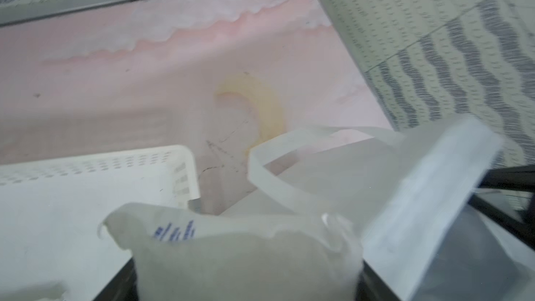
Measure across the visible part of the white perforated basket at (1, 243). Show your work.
Physical span ≈ 15.1 cm
Edge pixels: (35, 162), (52, 297)
Span in pixels = √((52 − 35)² + (297 − 162)²) = 136 px
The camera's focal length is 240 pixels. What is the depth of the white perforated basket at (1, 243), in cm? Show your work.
Distance = focal length × physical span ÷ span in pixels = 240 × 15.1 ÷ 136 = 26.6 cm
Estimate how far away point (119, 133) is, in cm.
36.9
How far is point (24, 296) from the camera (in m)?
0.28
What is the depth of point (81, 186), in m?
0.33
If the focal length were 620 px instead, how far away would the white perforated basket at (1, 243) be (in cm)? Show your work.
Distance = focal length × physical span ÷ span in pixels = 620 × 15.1 ÷ 136 = 68.8 cm
